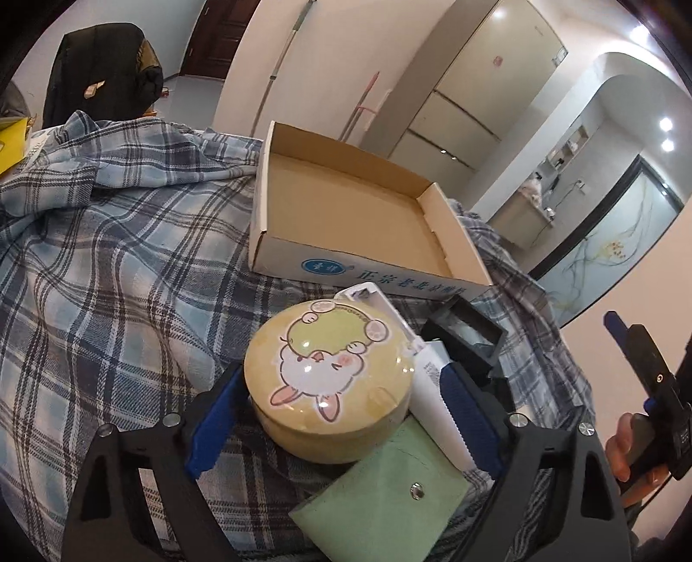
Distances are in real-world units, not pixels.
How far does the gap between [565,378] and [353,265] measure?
1.252 ft

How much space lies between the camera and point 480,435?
70 millimetres

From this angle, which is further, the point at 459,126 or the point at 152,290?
the point at 459,126

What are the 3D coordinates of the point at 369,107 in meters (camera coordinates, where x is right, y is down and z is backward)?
(0.145, -1.120, -1.328)

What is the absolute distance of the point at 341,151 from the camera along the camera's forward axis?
288 millimetres

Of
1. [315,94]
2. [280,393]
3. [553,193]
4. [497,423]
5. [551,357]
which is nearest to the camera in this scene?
[497,423]

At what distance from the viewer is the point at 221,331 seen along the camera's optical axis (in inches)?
5.57

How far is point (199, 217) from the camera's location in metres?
0.180

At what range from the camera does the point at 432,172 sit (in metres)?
1.282

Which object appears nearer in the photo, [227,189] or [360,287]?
[360,287]

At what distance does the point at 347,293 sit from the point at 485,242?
30.5cm

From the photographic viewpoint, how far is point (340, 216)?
0.259 m

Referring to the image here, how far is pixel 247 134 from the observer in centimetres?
133.7

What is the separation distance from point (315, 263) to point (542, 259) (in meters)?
2.725

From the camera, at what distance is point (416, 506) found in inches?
3.86

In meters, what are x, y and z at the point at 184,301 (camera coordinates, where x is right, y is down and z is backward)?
(-0.097, 0.006, -0.138)
